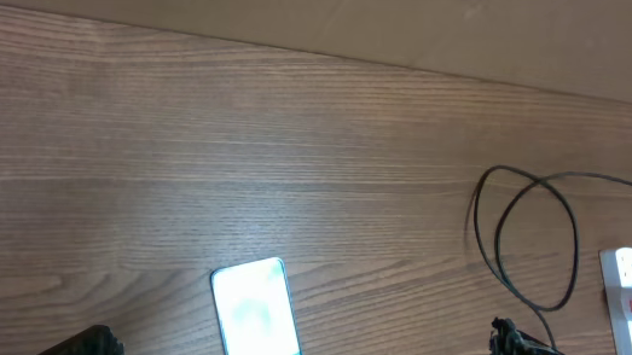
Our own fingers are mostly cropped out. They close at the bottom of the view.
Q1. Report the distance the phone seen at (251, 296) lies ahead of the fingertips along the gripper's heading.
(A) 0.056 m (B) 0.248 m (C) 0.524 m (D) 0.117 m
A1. B

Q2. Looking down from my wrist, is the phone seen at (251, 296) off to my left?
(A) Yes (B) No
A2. A

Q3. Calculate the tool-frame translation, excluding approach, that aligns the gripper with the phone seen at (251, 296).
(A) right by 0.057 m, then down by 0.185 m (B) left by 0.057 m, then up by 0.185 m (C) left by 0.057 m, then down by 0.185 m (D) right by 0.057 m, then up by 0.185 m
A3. C

